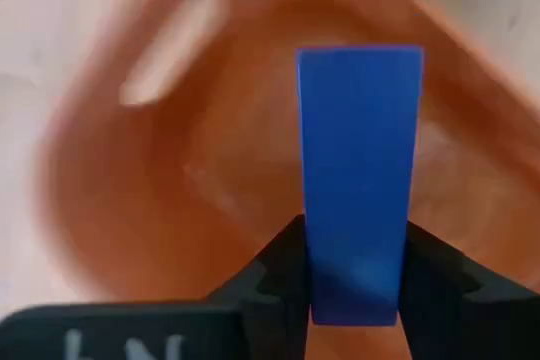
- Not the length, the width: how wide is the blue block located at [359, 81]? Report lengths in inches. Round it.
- About 1 inch, judging by the image.
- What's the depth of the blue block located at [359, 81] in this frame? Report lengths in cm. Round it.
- Close to 7 centimeters.
